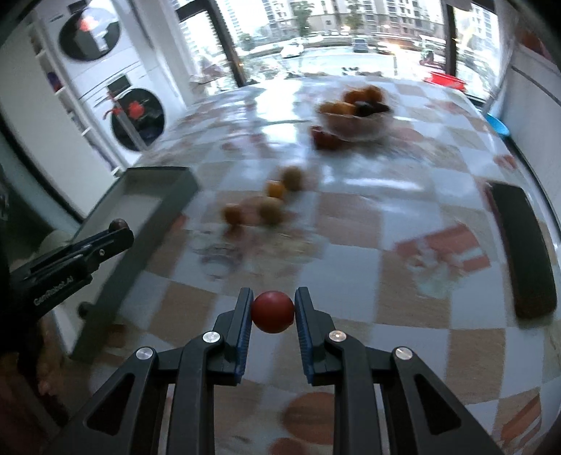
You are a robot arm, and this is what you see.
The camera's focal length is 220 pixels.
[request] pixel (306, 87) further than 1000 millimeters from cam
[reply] No
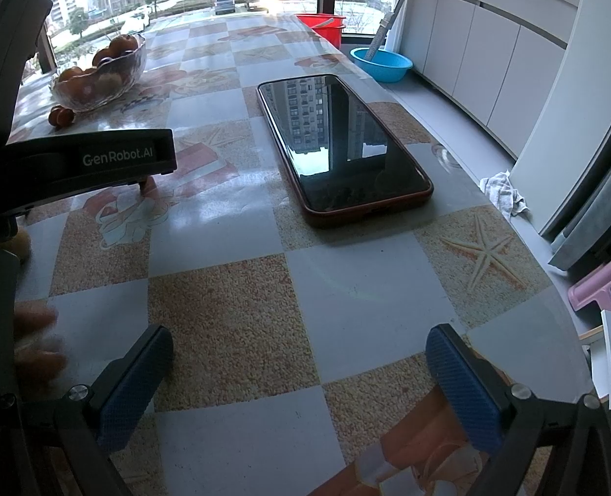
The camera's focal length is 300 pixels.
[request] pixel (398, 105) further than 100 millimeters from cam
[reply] Yes
